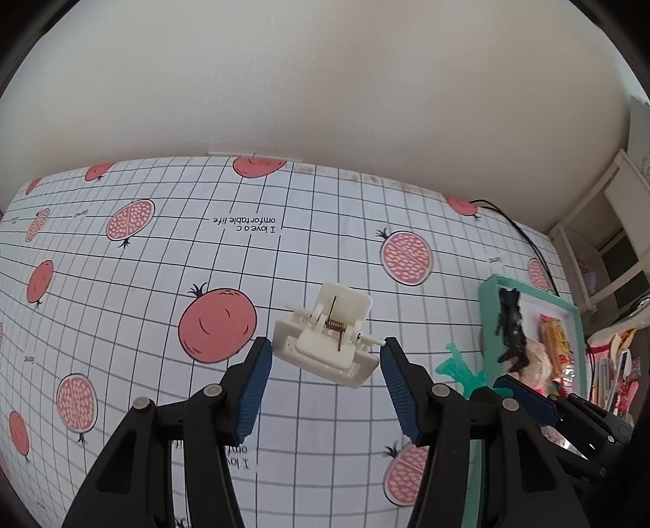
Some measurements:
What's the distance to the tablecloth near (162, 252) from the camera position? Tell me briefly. 211 millimetres.
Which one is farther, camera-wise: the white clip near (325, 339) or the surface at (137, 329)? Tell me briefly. Probably the surface at (137, 329).
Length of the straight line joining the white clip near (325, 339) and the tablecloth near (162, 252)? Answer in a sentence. It comes to 198 millimetres.
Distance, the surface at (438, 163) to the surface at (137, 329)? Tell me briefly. 459 millimetres
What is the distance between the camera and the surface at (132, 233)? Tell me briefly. Approximately 215 millimetres.
